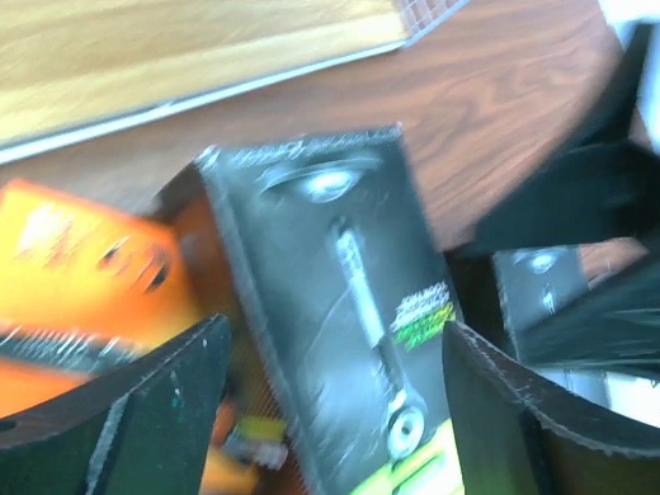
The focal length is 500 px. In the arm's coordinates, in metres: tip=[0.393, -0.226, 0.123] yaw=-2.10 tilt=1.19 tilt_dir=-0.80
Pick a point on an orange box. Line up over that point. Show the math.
Orange box: at (61, 272)
Spot straight below the gripper: (284, 339)
Gap right in the picture ≈ -0.067 m
Gap up in the picture ≈ 0.024 m
Picture right, in the arm's axes = (cos(yaw), sin(yaw)) = (cos(-2.10), sin(-2.10)) = (-0.505, -0.863)
Picture up, in the arm's axes = (-sin(yaw), cos(yaw)) = (0.863, -0.505)
Move = gap right × picture right + gap up × picture up = -0.067 × (-0.505, -0.863) + 0.024 × (0.863, -0.505) = (0.055, 0.046) m
New position = tip + move = (0.393, -0.226) + (0.055, 0.046) = (0.448, -0.180) m
Distance to move = √(0.055² + 0.046²) = 0.072 m
Lined up before moving (within 0.02 m)? 0.072 ≥ 0.02, so no
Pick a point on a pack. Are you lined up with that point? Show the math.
Pack: at (340, 284)
Spot straight below the gripper: (284, 339)
Gap right in the picture ≈ 0.023 m
Gap up in the picture ≈ 0.022 m
Picture right, in the arm's axes = (cos(yaw), sin(yaw)) = (cos(-2.10), sin(-2.10)) = (-0.505, -0.863)
Picture up, in the arm's axes = (-sin(yaw), cos(yaw)) = (0.863, -0.505)
Move = gap right × picture right + gap up × picture up = 0.023 × (-0.505, -0.863) + 0.022 × (0.863, -0.505) = (0.007, -0.031) m
New position = tip + move = (0.393, -0.226) + (0.007, -0.031) = (0.400, -0.257) m
Distance to move = √(0.007² + (-0.031)²) = 0.032 m
Lined up (within 0.02 m)? 0.032 ≥ 0.02, so no
